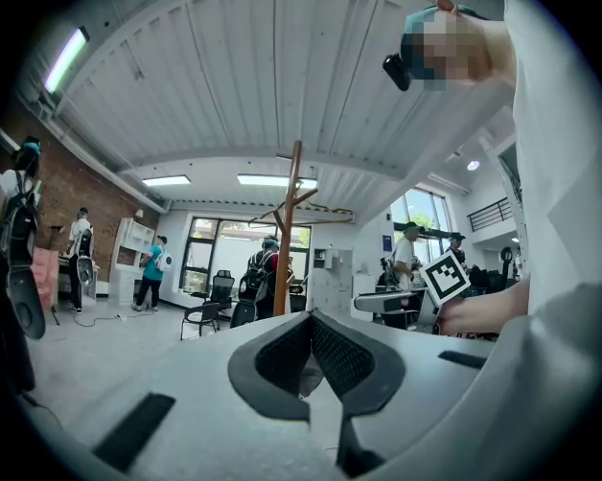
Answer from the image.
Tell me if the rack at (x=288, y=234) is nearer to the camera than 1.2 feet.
Nope.
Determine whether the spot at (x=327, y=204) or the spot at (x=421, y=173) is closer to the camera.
The spot at (x=421, y=173).
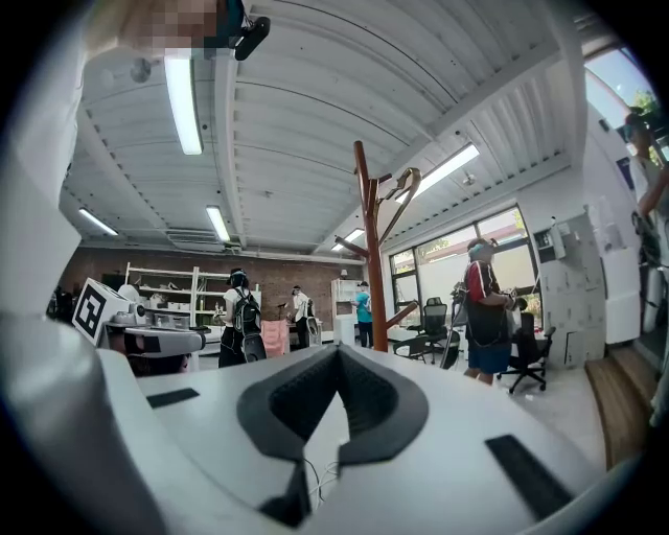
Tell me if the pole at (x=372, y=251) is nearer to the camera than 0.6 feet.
Nope.
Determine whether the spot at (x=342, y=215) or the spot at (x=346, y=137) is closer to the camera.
The spot at (x=346, y=137).
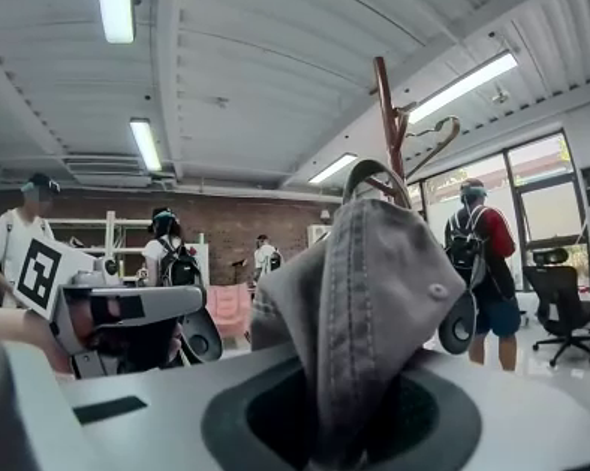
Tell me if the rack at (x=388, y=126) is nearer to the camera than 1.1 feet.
Nope.
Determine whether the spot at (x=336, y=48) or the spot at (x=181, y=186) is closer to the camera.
The spot at (x=336, y=48).
